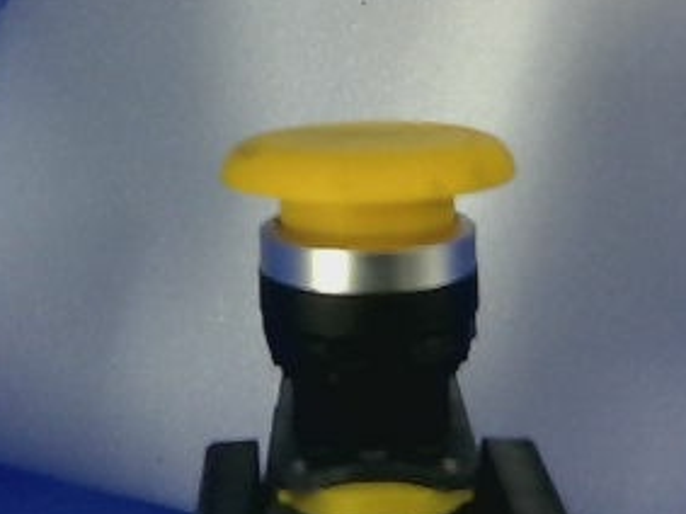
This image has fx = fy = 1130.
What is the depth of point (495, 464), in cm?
14.7
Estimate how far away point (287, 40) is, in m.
0.221
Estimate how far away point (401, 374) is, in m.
0.142
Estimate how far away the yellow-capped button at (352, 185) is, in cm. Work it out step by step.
Actual size ~ 3.5 cm
Opposite edges: (229, 185), (495, 185)
Size in the image = 495 - 229 = 266 px
Distance from the camera = focal length * actual size / size in the image = 1130 * 3.5 / 266 = 14.9 cm
